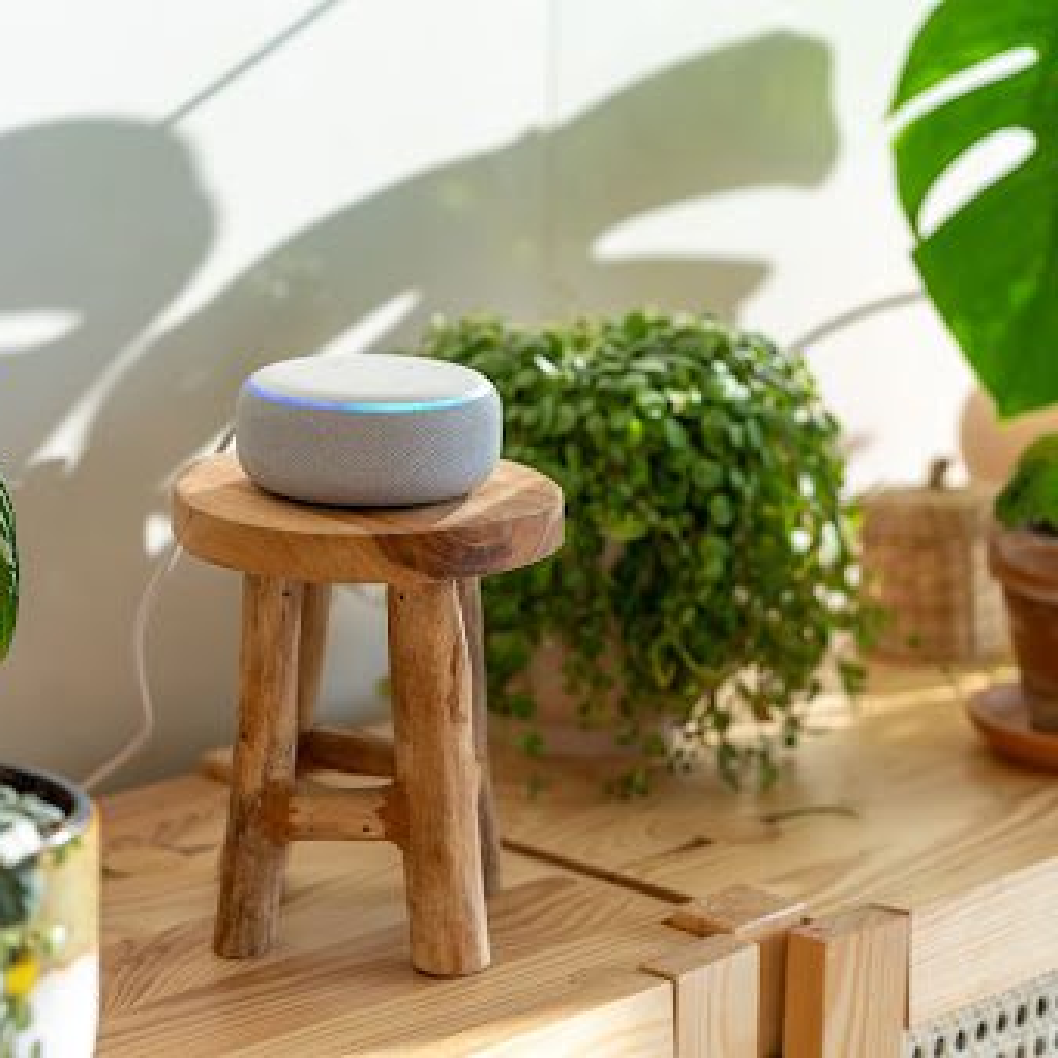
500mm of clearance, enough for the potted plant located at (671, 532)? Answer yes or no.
Yes
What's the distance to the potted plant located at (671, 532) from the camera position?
1669mm
